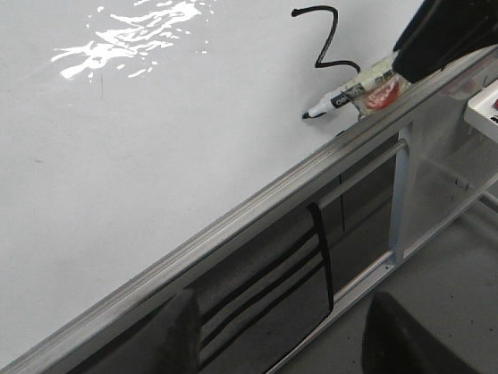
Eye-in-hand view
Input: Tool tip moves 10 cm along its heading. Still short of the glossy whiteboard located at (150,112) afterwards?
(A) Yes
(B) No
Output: (A) Yes
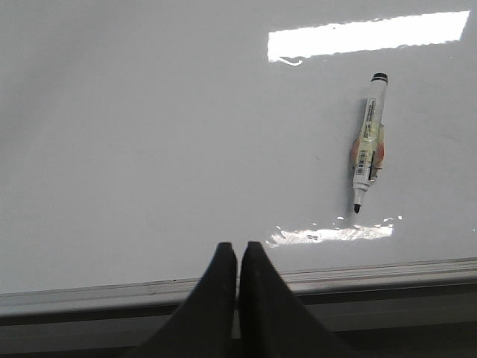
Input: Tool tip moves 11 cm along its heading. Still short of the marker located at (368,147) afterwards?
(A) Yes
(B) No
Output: (A) Yes
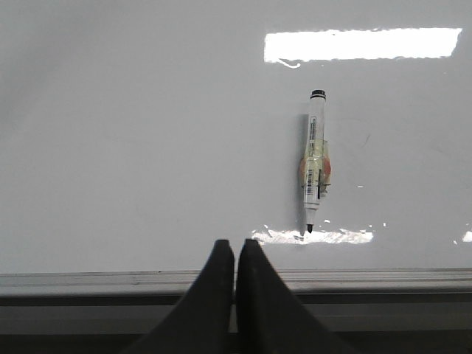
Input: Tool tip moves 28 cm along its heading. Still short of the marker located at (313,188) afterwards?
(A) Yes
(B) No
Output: (B) No
